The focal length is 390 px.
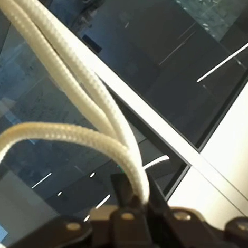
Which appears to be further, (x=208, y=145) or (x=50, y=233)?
(x=208, y=145)

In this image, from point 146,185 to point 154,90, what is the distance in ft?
10.83

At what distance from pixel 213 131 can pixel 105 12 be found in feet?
5.11

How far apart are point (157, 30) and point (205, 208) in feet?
5.72

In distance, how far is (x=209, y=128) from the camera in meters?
2.99

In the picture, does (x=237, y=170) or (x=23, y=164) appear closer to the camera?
(x=237, y=170)

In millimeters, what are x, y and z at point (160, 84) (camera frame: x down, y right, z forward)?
(-341, 300, 3462)

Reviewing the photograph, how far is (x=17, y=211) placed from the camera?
4.08m

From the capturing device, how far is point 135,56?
357.3cm

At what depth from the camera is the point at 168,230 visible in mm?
125

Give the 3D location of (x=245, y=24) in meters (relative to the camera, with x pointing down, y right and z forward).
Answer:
(-0.920, 1.103, 3.894)

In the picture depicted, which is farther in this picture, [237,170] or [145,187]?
[237,170]

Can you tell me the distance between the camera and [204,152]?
9.179ft

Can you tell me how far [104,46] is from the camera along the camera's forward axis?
360.3 cm

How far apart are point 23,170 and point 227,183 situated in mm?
2260

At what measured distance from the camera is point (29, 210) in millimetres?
4130

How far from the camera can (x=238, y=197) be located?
2792mm
